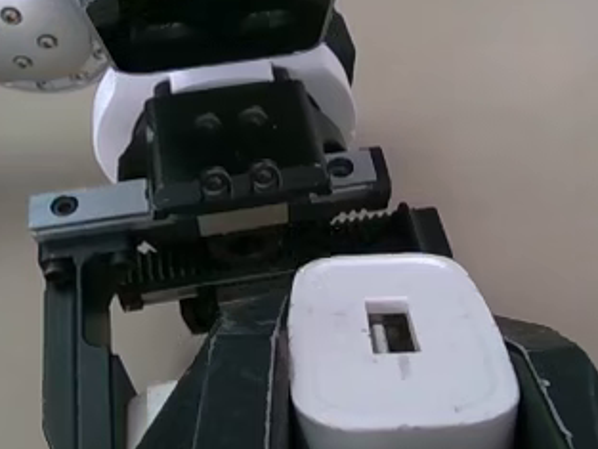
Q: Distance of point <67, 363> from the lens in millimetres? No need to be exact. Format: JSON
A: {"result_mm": 139}
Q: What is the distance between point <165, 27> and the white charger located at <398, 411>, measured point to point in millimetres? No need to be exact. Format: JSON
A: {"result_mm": 82}
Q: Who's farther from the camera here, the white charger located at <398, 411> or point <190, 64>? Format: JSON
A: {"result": "point <190, 64>"}
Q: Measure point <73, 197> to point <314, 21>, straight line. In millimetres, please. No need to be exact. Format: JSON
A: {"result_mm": 62}
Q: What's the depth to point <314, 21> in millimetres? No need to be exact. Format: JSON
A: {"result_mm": 136}
